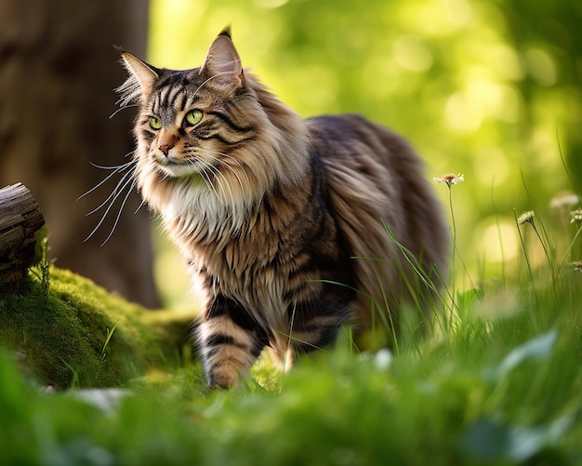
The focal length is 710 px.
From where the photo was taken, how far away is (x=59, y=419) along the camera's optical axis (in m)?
1.48

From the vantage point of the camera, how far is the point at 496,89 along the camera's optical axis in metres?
10.3

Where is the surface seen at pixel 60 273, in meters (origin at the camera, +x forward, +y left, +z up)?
(3.75, 1.22, -0.22)

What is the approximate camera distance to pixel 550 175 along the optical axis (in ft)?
32.6

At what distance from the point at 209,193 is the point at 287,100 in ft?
27.5

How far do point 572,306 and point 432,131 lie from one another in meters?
8.89

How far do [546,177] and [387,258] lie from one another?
7.04 metres

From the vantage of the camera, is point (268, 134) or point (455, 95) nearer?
point (268, 134)

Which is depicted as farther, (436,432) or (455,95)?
(455,95)

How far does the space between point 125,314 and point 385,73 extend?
7.67 m

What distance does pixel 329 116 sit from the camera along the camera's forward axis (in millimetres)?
4191

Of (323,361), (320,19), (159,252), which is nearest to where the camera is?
(323,361)

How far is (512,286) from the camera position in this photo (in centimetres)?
296

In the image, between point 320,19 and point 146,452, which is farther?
point 320,19

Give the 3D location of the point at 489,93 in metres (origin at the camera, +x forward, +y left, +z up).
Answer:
(10.28, -2.89, 2.03)

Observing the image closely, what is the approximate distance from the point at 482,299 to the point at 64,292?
1.93m

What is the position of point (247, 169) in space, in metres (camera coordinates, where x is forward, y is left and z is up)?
(3.11, 0.19, 0.28)

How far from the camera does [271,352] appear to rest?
383 centimetres

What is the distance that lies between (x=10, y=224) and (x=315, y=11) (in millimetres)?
8459

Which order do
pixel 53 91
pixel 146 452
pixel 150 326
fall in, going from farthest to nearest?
pixel 53 91, pixel 150 326, pixel 146 452

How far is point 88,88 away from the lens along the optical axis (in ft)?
17.2

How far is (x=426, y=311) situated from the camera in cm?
385

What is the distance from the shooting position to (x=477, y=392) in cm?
168
